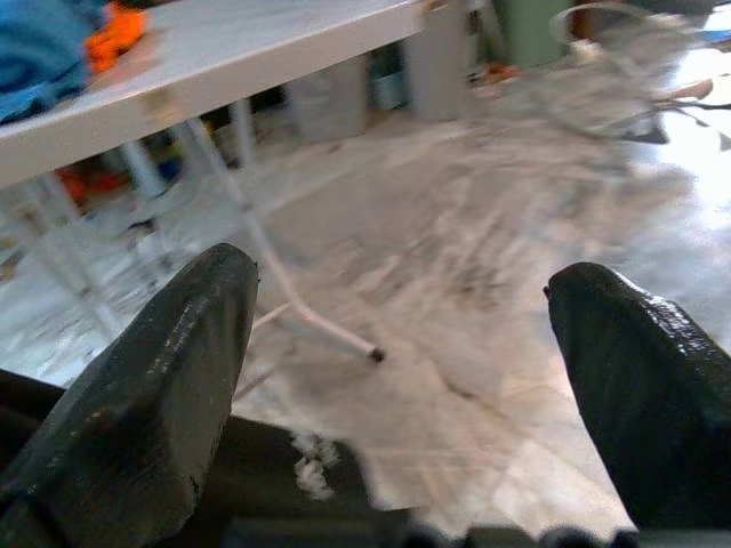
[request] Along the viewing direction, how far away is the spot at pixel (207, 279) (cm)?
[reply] ~8.0 cm
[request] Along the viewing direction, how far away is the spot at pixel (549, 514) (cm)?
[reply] ~76.0 cm
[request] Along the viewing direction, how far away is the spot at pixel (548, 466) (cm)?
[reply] ~81.5 cm
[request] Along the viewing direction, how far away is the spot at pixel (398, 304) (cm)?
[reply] ~117.0 cm
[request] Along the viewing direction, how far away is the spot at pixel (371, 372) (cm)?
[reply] ~102.2 cm
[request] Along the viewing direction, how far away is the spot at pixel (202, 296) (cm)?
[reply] ~7.4 cm
